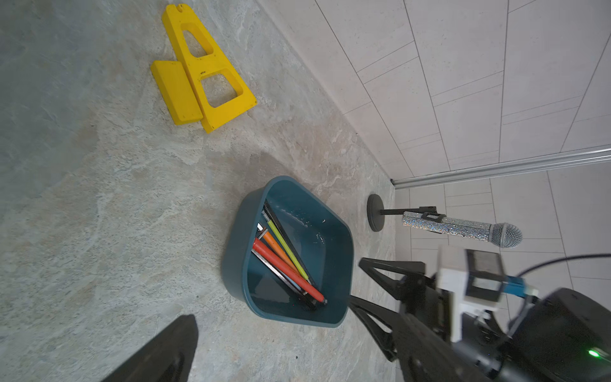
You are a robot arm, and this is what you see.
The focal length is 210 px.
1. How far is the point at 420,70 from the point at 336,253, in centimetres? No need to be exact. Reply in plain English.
The direct distance between the point at 420,70 and the point at 336,253 works out to 41 centimeters.
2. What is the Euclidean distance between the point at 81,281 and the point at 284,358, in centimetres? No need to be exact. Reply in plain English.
The vector from the point at 81,281 to the point at 284,358 has a length of 28 centimeters.
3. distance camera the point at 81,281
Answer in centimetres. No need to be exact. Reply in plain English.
The point at 81,281 is at a depth of 17 centimeters.
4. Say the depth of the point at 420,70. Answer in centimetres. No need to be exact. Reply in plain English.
The point at 420,70 is at a depth of 46 centimeters.
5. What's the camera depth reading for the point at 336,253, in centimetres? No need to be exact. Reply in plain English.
The z-distance from the camera to the point at 336,253 is 42 centimeters.
